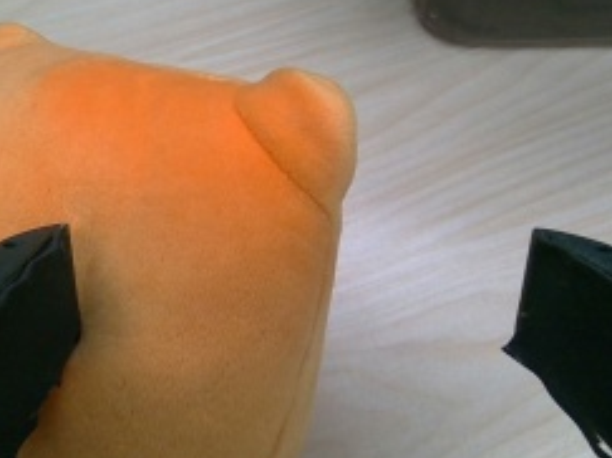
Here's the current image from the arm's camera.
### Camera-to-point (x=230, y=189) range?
The camera sees point (x=230, y=189) at a depth of 0.113 metres.

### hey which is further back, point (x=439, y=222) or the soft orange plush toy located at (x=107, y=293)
Ranking point (x=439, y=222) and the soft orange plush toy located at (x=107, y=293) by depth, the farther comes out as point (x=439, y=222).

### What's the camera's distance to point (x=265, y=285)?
The depth of point (x=265, y=285) is 0.102 metres.

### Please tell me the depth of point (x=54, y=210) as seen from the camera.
From where the picture was taken, point (x=54, y=210) is about 0.100 metres away.

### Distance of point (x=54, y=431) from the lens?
The estimated depth of point (x=54, y=431) from the camera is 0.089 metres.

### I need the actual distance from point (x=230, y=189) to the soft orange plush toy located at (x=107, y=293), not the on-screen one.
The distance of point (x=230, y=189) from the soft orange plush toy located at (x=107, y=293) is about 0.033 metres.

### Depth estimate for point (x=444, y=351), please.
The distance between the lens and point (x=444, y=351) is 0.199 metres.

